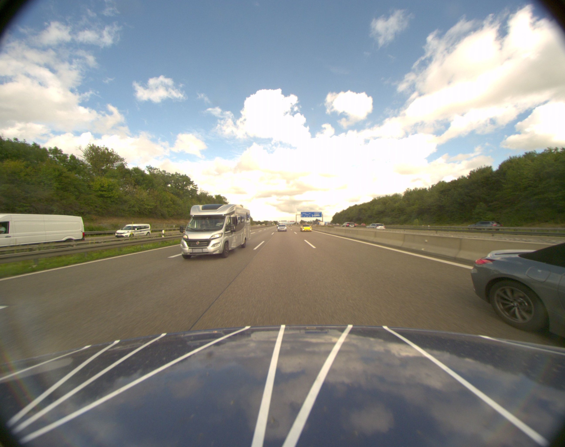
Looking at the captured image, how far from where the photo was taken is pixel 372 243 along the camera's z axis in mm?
14174

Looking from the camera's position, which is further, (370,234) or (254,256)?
(370,234)

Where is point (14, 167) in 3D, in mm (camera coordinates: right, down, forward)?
(-29924, -6461, 22032)

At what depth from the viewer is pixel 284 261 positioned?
8.83 meters

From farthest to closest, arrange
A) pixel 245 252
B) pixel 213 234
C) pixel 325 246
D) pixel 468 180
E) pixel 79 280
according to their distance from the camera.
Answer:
pixel 468 180, pixel 325 246, pixel 245 252, pixel 213 234, pixel 79 280

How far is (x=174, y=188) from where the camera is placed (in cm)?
6510

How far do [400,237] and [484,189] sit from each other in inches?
2390

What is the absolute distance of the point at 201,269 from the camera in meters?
7.77

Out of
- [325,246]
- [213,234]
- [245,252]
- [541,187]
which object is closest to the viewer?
[213,234]

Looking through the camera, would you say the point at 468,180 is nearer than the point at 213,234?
No

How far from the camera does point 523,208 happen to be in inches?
1601

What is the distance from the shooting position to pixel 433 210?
68417mm

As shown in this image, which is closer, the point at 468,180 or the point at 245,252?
the point at 245,252

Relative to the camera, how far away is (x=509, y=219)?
139ft

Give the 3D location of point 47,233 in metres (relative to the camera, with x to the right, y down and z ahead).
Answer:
(-15.95, 0.52, 13.39)

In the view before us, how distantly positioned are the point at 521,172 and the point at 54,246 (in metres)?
71.7

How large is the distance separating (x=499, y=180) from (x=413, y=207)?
28.4 metres

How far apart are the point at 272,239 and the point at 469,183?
62.1 meters

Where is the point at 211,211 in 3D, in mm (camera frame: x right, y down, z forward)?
(-4219, -846, 11648)

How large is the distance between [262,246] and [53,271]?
10.5 m

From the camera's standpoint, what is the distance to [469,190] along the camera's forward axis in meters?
53.1

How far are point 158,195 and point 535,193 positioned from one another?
79.9 m

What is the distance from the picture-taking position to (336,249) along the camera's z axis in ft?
38.1
